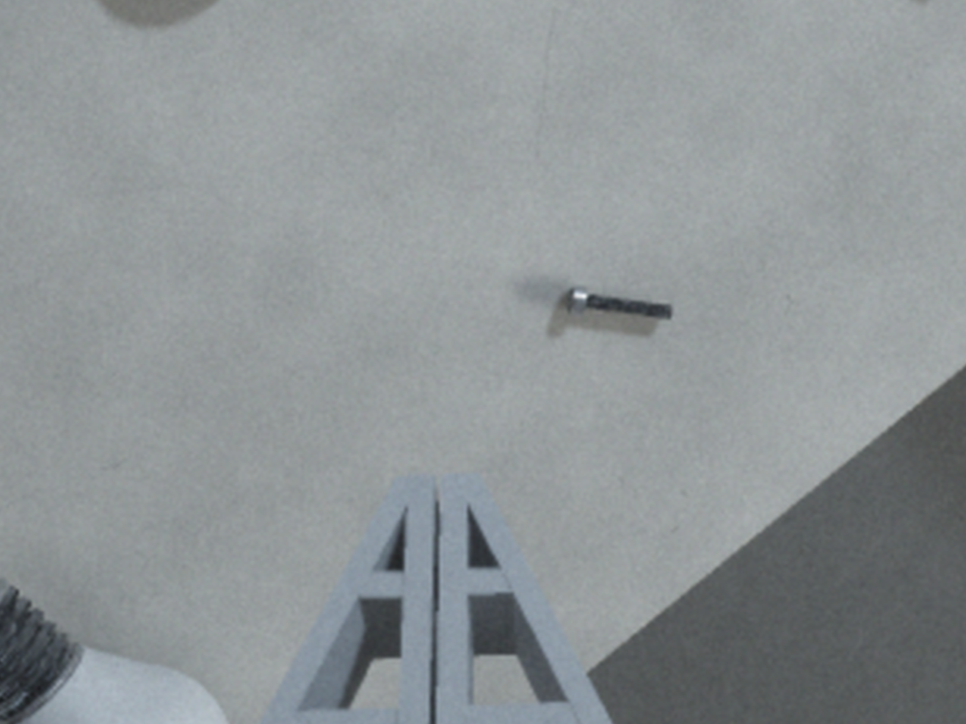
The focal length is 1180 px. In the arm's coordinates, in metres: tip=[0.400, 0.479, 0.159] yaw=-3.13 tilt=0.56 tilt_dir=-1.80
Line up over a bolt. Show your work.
Bolt: pixel (616, 305)
Spot straight below the gripper: (380, 248)
Offset right in the image ≈ 0.059 m
Offset up in the image ≈ -0.018 m
Image right, in the arm's axes = (cos(yaw), sin(yaw)) = (cos(-3.13), sin(-3.13)) = (-1.000, -0.012)
Image up, in the arm's axes = (-sin(yaw), cos(yaw)) = (0.012, -1.000)
Move = offset right × image right + offset up × image up = 0.059 × (-1.000, -0.012) + (-0.018) × (0.012, -1.000) = (-0.059, 0.017) m
New position = tip + move = (0.400, 0.479) + (-0.059, 0.017) = (0.341, 0.496) m
Distance to move = √((-0.059)² + 0.017²) = 0.061 m
Lined up to begin with (within 0.02 m)? 0.061 ≥ 0.02, so no
